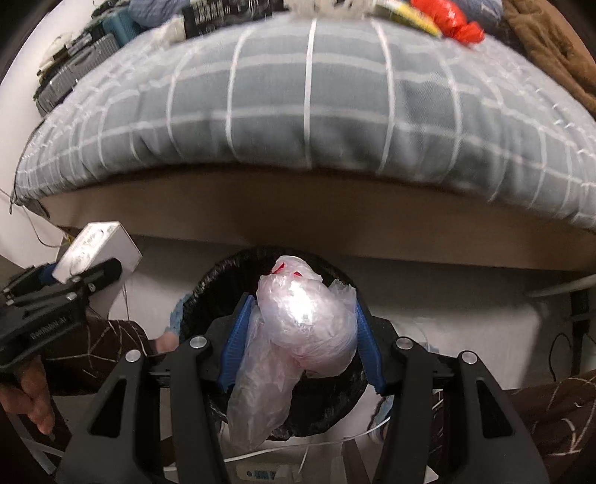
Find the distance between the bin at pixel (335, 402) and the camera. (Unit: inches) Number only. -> 9.7
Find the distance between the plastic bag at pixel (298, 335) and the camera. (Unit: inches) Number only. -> 3.3
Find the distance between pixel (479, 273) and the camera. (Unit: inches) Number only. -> 20.4
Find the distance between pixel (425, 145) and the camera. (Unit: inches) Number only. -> 4.6
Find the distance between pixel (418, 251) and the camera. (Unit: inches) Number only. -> 11.2
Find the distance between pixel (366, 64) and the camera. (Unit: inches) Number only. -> 4.0
